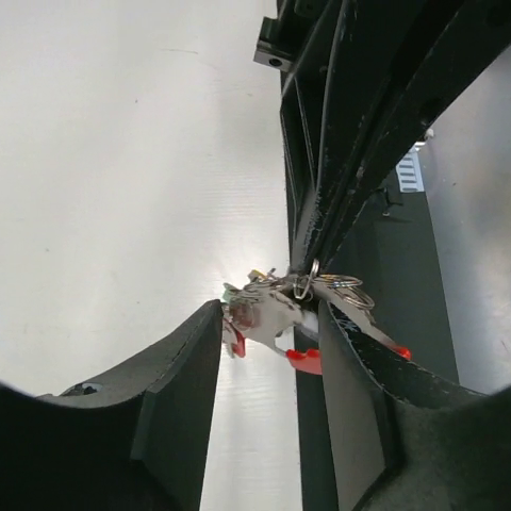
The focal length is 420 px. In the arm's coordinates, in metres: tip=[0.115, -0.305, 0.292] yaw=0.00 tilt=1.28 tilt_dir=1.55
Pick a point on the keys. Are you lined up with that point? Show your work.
Keys: pixel (269, 307)
Where the gripper would land if lowered vertically: (252, 389)
Offset right in the picture ≈ 0.003 m
Offset up in the picture ≈ 0.017 m
Picture right, in the arm's axes = (cos(yaw), sin(yaw)) = (cos(0.00), sin(0.00)) = (1.000, 0.000)
Picture up, in the arm's axes = (-sin(yaw), cos(yaw)) = (0.000, 1.000)
Move = offset right × picture right + offset up × picture up = 0.003 × (1.000, 0.000) + 0.017 × (0.000, 1.000) = (0.003, 0.017) m
Goal = tip + move = (0.115, -0.305) + (0.003, 0.017) = (0.118, -0.288) m
Distance to move = √(0.003² + 0.017²) = 0.017 m
Lined up (within 0.02 m)? 0.017 < 0.02, so yes
